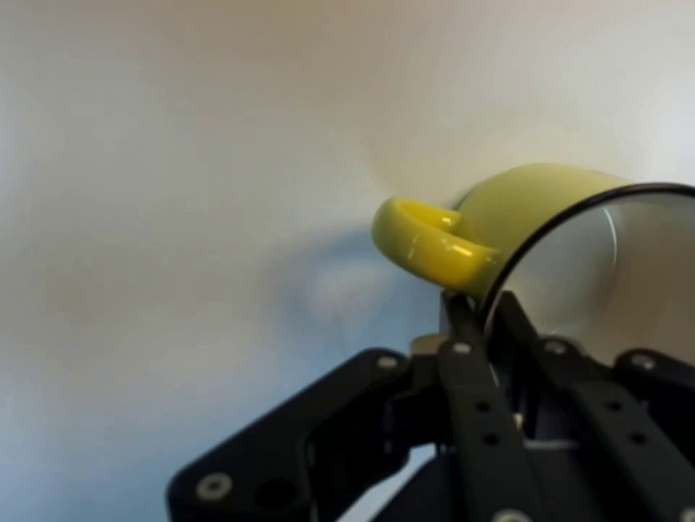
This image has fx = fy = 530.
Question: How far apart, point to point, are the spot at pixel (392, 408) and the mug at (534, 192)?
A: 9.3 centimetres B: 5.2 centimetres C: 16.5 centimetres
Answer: A

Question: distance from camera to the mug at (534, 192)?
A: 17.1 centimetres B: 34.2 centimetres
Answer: A

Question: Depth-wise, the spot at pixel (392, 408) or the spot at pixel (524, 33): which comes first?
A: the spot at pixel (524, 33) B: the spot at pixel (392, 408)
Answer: B

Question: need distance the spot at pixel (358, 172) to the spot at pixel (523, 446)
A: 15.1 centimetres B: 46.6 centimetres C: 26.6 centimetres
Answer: A

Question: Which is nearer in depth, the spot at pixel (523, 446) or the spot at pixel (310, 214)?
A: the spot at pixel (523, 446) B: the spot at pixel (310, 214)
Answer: A

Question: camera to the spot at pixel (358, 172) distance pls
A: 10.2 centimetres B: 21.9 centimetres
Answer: B

